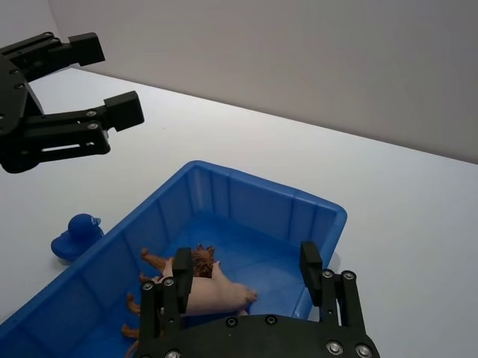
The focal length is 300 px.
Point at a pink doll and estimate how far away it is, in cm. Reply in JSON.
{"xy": [216, 292], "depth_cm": 24.1}
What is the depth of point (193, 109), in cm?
56.7
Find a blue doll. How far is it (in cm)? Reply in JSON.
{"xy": [75, 234], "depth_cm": 30.5}
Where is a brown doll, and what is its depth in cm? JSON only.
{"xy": [200, 259], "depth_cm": 27.5}
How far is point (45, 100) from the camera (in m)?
0.620
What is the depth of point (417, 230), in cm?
33.7
